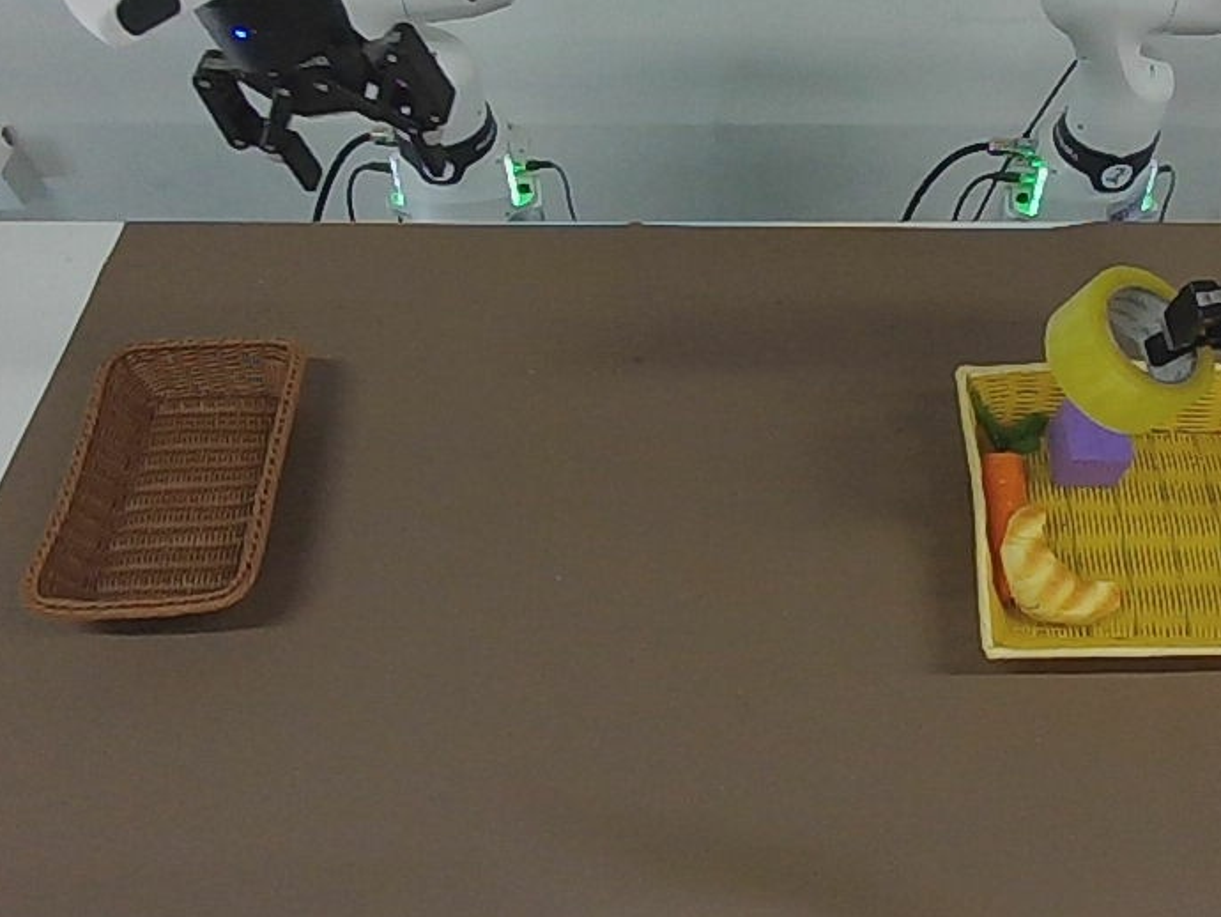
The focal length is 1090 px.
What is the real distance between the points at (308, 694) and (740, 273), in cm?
60.9
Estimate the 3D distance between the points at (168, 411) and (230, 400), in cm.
5.9
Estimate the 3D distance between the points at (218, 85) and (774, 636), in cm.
59.4
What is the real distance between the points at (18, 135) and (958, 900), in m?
1.979
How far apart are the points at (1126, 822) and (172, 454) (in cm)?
91.5
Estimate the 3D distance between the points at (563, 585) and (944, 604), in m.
0.341
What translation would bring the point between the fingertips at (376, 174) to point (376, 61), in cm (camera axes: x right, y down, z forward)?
2.9, -4.8, -8.3
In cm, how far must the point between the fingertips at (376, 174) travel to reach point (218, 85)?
10.7
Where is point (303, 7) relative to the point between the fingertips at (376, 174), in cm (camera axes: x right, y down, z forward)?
0.6, -6.1, -13.2
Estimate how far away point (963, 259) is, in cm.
122.2
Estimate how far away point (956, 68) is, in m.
1.834
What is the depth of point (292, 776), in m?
0.869
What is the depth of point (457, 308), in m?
1.169
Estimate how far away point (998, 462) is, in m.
1.002
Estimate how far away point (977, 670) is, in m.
0.925
